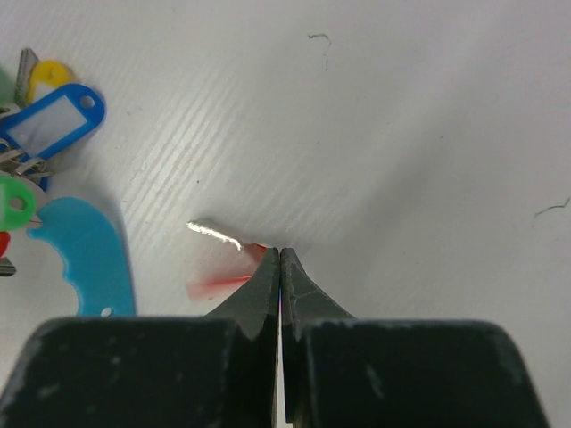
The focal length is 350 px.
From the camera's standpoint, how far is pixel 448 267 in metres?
0.168

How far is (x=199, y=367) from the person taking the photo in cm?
3.1

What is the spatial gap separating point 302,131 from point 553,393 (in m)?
0.181

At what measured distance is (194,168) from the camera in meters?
0.168

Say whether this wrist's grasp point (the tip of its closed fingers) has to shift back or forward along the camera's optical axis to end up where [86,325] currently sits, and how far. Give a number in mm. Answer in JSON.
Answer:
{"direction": "back", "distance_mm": 116}

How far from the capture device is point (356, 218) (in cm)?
16.7

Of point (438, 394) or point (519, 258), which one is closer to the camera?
point (438, 394)

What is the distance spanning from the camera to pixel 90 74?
0.541 ft

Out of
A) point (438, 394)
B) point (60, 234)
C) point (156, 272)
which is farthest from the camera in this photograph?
point (156, 272)

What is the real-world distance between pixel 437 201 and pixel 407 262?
3.3 centimetres

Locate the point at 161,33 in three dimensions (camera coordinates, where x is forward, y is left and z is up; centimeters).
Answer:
(16.1, 5.8, 8.5)

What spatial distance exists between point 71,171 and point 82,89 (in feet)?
0.132

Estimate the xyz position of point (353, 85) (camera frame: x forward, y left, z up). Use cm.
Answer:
(15.9, -3.1, 6.0)

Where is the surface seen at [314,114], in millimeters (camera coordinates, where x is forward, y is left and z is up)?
(162, -14, 47)

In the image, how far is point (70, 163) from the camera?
17.1 cm

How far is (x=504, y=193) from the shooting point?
0.532ft

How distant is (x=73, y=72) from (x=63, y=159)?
0.137 ft

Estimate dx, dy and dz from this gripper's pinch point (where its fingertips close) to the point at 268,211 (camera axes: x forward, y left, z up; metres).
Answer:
(0.020, 0.007, 0.019)

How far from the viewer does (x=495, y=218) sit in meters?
0.164

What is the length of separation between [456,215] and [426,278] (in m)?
0.034

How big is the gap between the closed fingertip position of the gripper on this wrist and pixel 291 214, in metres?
0.026

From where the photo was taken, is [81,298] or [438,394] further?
[81,298]

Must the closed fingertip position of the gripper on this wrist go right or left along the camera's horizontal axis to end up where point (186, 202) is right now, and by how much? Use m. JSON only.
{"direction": "left", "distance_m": 0.046}

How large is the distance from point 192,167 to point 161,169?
15 millimetres

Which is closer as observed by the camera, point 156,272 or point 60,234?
point 60,234

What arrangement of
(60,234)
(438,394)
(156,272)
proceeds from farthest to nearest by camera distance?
(156,272) → (60,234) → (438,394)

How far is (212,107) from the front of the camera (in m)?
0.164
